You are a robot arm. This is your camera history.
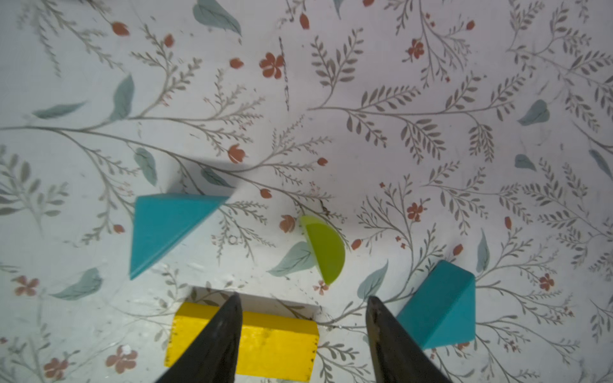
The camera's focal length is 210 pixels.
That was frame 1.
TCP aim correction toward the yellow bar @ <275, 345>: Left by 1.9 cm; down by 5.5 cm
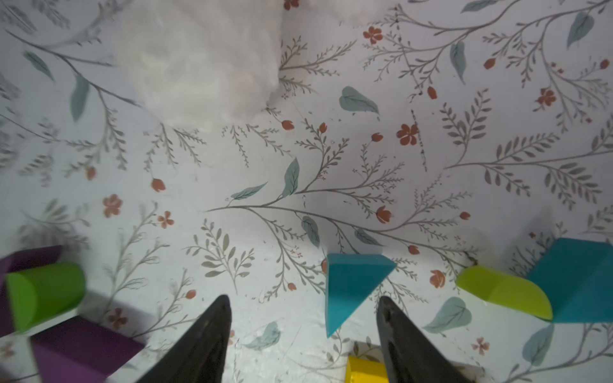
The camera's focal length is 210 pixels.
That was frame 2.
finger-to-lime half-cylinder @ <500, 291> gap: 11.7 cm
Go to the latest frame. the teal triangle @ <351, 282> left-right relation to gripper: Right
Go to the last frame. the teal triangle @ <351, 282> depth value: 12.8 cm
